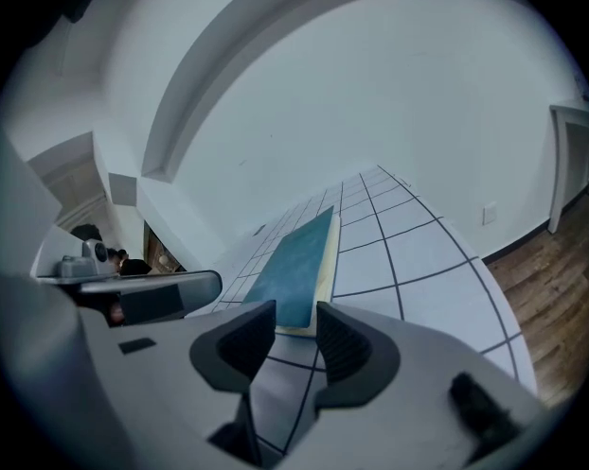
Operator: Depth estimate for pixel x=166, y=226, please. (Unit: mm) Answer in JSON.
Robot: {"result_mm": 723}
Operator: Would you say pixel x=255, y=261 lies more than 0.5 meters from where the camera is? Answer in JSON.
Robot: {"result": false}
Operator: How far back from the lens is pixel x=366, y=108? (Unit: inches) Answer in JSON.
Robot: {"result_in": 12.9}
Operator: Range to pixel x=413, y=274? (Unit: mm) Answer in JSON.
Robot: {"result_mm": 102}
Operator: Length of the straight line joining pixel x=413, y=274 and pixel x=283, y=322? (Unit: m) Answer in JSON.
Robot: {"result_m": 0.127}
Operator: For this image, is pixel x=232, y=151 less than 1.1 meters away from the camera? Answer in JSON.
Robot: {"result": true}
